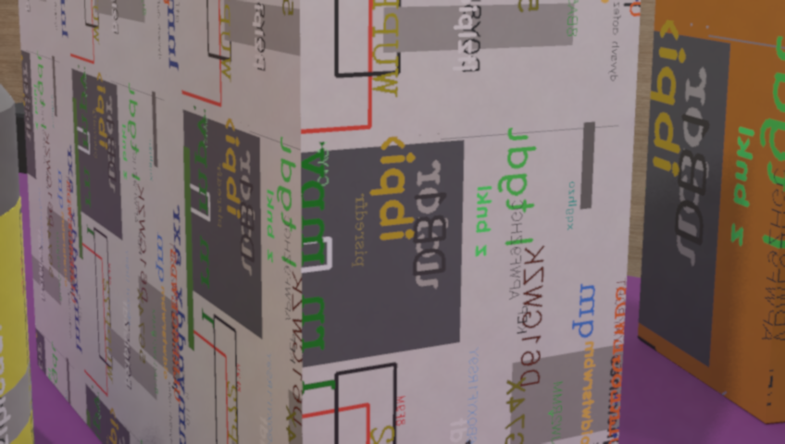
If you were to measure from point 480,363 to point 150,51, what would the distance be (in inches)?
3.30

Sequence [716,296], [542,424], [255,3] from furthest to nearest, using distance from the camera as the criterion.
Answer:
[716,296]
[542,424]
[255,3]

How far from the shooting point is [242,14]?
0.635 ft

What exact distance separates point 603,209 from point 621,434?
108 mm

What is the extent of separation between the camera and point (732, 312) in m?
0.317

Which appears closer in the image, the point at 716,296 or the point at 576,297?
the point at 576,297

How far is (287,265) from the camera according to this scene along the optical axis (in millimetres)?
187

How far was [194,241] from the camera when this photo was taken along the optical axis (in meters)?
0.222

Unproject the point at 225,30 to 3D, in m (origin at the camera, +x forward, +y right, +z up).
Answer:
(0.200, -0.026, 0.029)

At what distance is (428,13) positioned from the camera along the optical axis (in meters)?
0.185

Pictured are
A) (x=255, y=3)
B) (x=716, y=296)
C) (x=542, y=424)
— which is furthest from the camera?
(x=716, y=296)

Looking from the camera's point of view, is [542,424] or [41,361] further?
[41,361]

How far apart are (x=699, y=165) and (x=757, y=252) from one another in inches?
1.32

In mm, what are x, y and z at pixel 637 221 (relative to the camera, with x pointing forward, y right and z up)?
(2555, 479, 1)

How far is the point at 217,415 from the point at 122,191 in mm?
58

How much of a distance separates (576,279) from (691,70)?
141 mm

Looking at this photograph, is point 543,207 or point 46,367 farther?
point 46,367

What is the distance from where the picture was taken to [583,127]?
0.202 m

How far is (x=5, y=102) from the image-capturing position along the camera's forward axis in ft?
0.548

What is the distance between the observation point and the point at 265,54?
0.187m

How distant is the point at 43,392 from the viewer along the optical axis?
323 millimetres

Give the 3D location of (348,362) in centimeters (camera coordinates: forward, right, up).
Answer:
(19.0, -0.6, -2.0)
